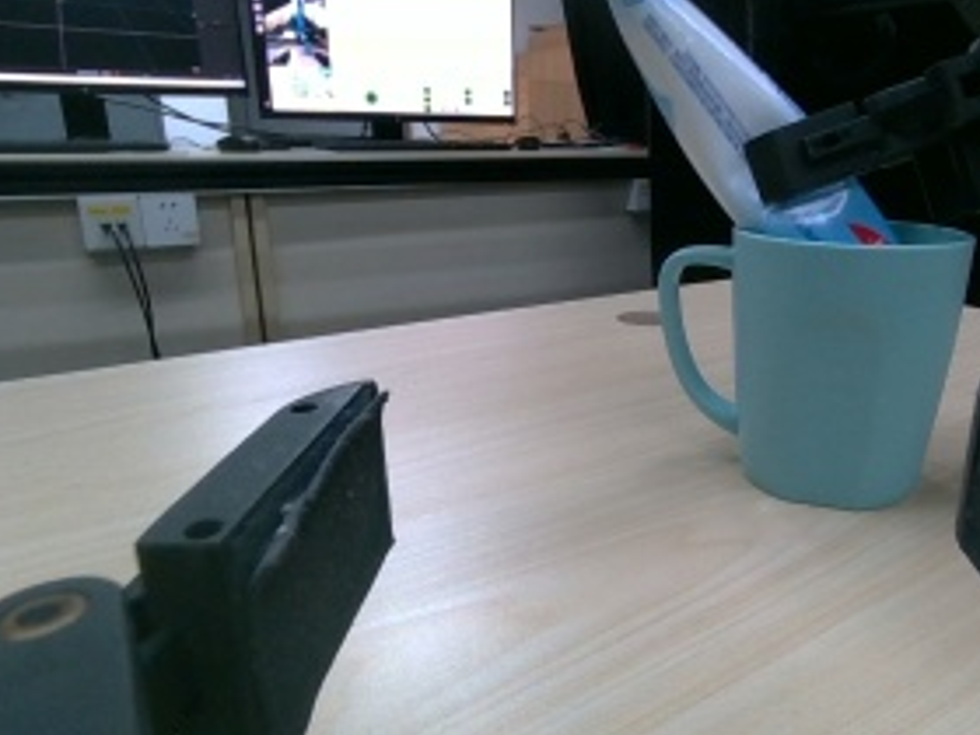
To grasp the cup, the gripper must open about 4.2 inches.
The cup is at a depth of 10.2 inches.
